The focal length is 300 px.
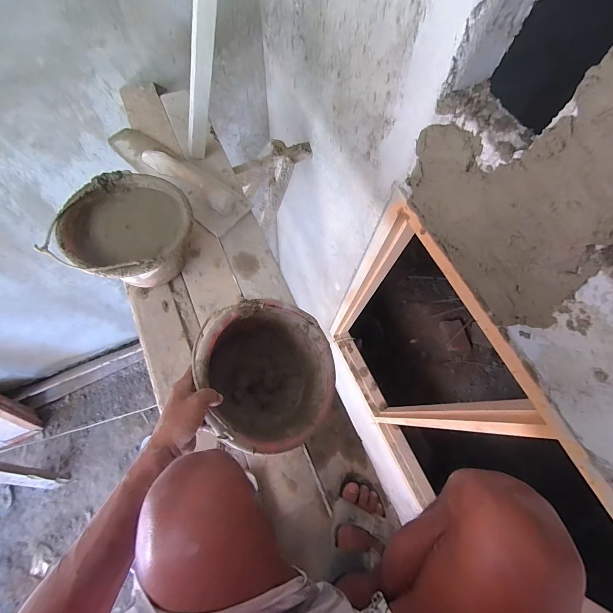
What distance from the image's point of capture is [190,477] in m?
0.258

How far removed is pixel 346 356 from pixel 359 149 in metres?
1.302

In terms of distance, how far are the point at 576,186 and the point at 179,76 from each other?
49.52 inches

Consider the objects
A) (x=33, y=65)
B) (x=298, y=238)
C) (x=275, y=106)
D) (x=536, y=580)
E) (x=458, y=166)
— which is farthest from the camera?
(x=298, y=238)

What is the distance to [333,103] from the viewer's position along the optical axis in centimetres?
82.3

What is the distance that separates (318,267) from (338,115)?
0.835 metres

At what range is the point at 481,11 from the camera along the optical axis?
396 mm

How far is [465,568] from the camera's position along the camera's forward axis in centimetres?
25.9

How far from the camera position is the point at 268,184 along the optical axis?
3.370 ft

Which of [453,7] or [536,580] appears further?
[453,7]

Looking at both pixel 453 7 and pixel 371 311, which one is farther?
pixel 371 311

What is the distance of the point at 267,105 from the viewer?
1.303 metres

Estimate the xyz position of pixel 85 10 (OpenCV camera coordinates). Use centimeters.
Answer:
(-62.6, -83.9, 84.3)

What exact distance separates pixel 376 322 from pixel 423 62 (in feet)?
7.630

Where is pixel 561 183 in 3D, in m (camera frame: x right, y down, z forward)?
(0.326, -0.158, 0.381)

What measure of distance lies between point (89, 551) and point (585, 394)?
70.2cm

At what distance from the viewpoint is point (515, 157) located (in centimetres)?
43.8

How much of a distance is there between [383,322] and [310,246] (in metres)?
1.380

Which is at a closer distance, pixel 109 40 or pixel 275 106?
pixel 109 40

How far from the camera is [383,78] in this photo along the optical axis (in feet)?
2.027

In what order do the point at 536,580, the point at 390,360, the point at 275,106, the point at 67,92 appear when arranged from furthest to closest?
the point at 390,360, the point at 275,106, the point at 67,92, the point at 536,580

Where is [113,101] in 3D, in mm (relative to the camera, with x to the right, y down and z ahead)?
(-691, -733, 1066)

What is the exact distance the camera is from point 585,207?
363 millimetres
